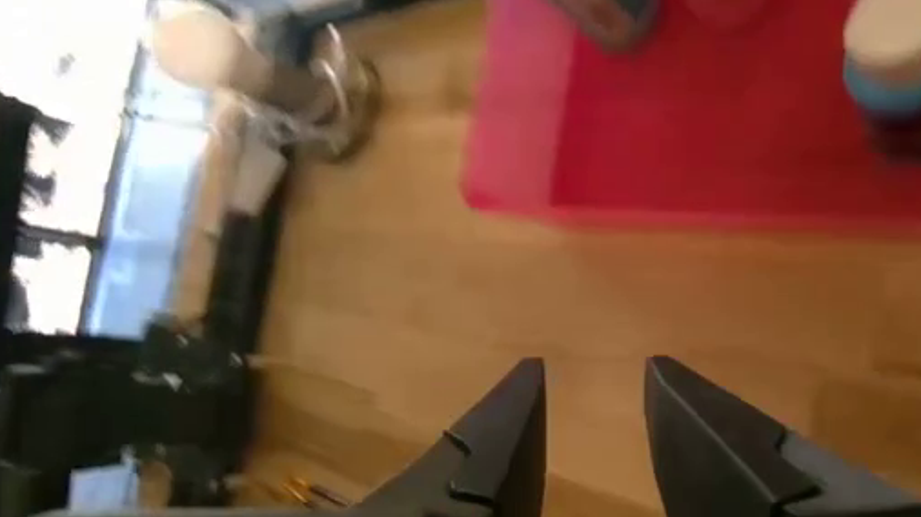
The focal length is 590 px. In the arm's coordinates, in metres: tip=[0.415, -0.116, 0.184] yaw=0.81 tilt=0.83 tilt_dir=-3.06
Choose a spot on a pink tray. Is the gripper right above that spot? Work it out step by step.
Pink tray: at (696, 130)
Where the gripper would land: (853, 373)
Gap right in the picture ≈ -0.068 m
Gap up in the picture ≈ 0.128 m
Picture right, in the arm's axes = (cos(yaw), sin(yaw)) = (cos(0.81), sin(0.81)) = (0.689, 0.724)
Picture up, in the arm's axes = (-sin(yaw), cos(yaw)) = (-0.724, 0.689)
Move = gap right * picture right + gap up * picture up = -0.068 * (0.689, 0.724) + 0.128 * (-0.724, 0.689) = (-0.140, 0.039) m
Goal = tip + move = (0.415, -0.116) + (-0.140, 0.039) = (0.275, -0.077) m
Length of the move = sqrt((-0.140)^2 + 0.039^2) = 0.145 m
Lined up (within 0.02 m)? 0.145 >= 0.02, so no
